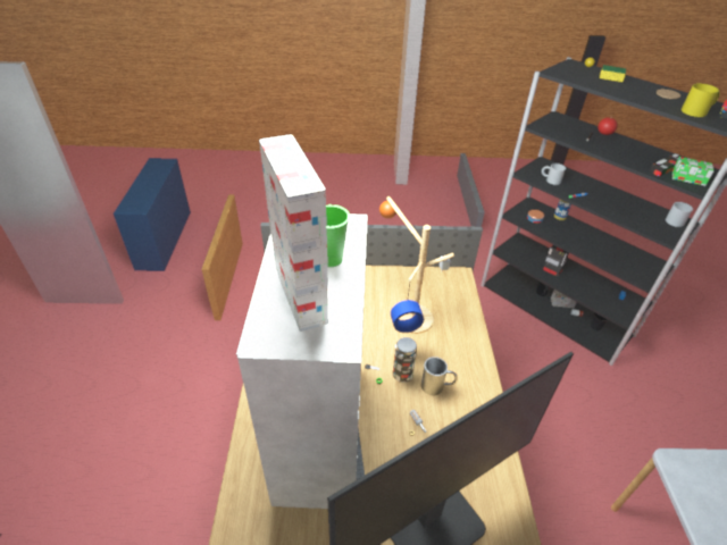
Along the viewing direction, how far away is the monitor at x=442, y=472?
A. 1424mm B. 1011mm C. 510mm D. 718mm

B.

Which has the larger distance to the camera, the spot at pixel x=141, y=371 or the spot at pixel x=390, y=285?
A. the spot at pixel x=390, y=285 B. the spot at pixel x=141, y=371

B.

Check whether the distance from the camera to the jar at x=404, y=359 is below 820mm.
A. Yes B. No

B.

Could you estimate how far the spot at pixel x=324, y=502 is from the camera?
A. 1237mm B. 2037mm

A.

